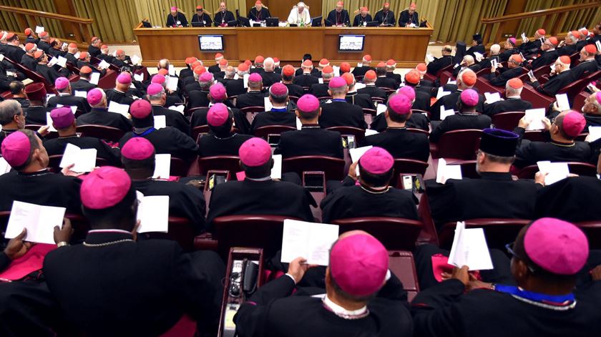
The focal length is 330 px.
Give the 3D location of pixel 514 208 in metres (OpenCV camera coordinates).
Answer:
(1.57, 0.29, 2.40)

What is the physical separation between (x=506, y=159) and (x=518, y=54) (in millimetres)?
6759

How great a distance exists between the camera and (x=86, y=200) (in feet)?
5.60

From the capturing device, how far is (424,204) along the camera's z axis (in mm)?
2732

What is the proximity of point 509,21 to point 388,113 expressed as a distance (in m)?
10.4

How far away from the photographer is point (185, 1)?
39.0ft

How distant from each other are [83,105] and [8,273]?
3.88 m

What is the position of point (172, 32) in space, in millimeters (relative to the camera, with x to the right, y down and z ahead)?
(-3787, -4031, 9688)

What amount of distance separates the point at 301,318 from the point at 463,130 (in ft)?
10.5

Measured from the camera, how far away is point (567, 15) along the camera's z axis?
11.2 meters

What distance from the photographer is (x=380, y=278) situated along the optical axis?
4.42ft

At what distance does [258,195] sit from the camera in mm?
2430

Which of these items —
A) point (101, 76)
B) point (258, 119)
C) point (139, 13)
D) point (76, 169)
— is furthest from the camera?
point (139, 13)

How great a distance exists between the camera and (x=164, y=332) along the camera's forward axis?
72.4 inches

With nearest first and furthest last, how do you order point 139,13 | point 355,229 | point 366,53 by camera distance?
point 355,229 → point 366,53 → point 139,13

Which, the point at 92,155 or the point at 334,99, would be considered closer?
the point at 92,155

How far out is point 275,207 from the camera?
2.43 m

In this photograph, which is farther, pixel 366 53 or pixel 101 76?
pixel 366 53

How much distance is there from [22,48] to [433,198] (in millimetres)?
11209

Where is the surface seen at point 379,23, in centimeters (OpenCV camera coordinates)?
(256, -470, 1056)

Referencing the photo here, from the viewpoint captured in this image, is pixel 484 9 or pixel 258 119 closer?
pixel 258 119

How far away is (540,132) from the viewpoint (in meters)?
4.12

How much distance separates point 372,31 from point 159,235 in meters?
8.96
